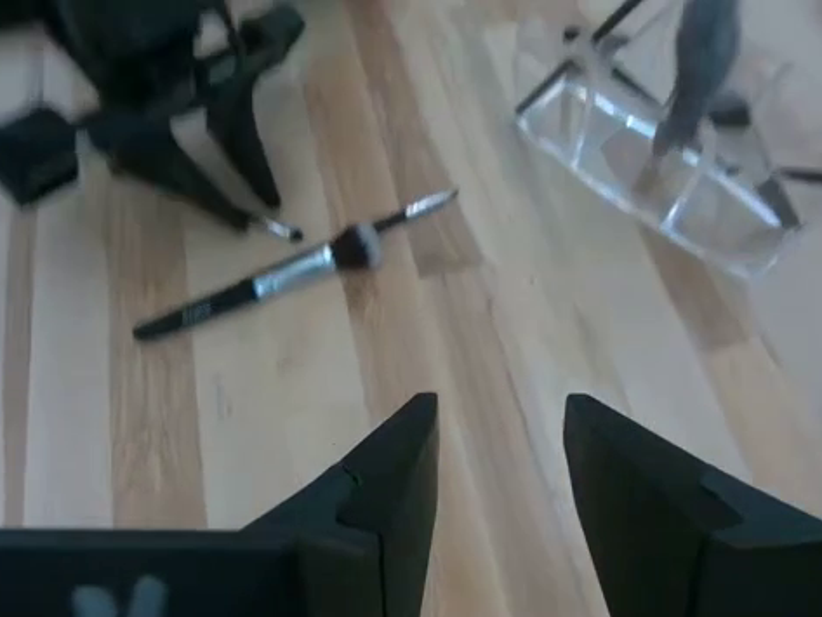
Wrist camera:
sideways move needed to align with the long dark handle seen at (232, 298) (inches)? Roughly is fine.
Left 5 in.
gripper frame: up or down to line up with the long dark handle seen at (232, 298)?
Down.
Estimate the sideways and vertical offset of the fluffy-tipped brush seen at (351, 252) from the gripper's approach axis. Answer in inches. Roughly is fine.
Left 3 in, down 1 in.
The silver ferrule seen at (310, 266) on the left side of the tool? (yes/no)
Yes.
